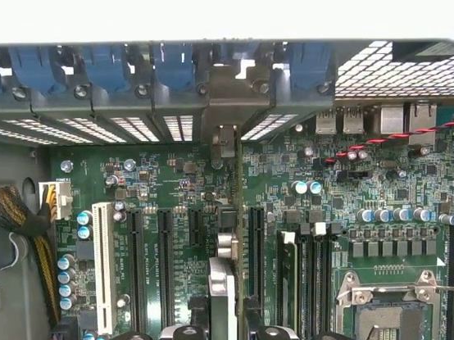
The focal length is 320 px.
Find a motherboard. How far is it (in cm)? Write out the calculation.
Location: (346, 237)
Opposite edges: (57, 245), (448, 251)
Span in pixels = sqrt((448 - 57)^2 + (251 - 245)^2) = 391 px
Actual span: about 27.4 cm
Depth = focal length * actual span / span in pixels = 320 * 27.4 / 391 = 22.4 cm
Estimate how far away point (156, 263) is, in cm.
22.1
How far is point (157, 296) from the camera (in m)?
0.22
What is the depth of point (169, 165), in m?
0.22
